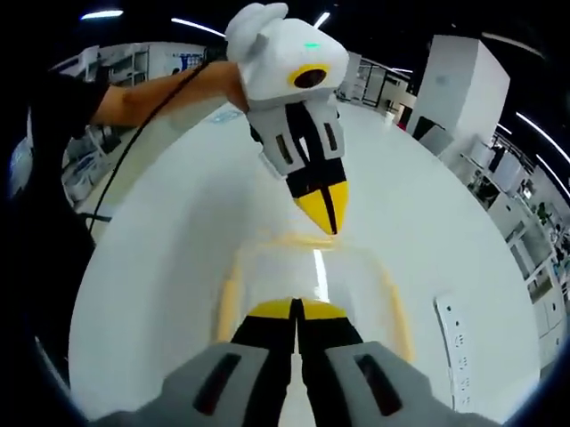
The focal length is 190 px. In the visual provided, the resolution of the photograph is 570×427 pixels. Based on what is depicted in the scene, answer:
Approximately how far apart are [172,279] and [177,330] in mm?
68

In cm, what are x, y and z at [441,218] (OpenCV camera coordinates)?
(37.6, 0.4, 38.0)

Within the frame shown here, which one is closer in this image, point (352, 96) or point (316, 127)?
point (316, 127)

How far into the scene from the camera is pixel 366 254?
271mm

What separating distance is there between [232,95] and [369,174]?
40.3 cm

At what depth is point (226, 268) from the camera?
0.22m

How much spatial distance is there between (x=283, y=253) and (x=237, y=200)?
13.1 cm

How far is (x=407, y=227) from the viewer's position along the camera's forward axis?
0.33 meters

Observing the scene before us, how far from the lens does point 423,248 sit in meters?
0.29

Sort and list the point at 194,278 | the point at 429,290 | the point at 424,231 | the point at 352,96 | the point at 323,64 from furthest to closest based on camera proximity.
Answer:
the point at 352,96
the point at 424,231
the point at 429,290
the point at 194,278
the point at 323,64

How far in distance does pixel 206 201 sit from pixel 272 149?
20.7 cm

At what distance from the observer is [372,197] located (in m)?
0.39

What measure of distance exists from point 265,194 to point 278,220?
67 millimetres

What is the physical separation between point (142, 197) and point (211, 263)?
0.744 feet

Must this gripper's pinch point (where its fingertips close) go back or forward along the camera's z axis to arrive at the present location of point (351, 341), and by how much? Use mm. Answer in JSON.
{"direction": "back", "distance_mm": 64}

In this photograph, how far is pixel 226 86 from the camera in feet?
0.45

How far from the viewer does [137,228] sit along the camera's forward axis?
233 mm

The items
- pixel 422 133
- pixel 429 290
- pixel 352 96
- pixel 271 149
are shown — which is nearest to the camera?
pixel 271 149

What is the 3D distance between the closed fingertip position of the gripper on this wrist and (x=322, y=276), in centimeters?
11.3

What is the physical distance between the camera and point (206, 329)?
0.532ft

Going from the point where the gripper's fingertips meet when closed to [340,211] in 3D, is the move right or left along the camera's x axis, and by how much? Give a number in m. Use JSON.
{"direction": "right", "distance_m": 0.031}

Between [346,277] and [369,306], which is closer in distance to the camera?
[369,306]

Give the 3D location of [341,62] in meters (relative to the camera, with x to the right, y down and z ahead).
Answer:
(0.031, -0.105, 0.093)

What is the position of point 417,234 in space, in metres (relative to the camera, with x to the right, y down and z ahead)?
(0.244, 0.036, 0.320)

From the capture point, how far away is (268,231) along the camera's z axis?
0.28 metres

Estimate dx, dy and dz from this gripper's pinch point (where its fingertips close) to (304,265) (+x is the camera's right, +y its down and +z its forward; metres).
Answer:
(0.000, 0.010, 0.117)

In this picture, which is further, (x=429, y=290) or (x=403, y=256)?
(x=403, y=256)
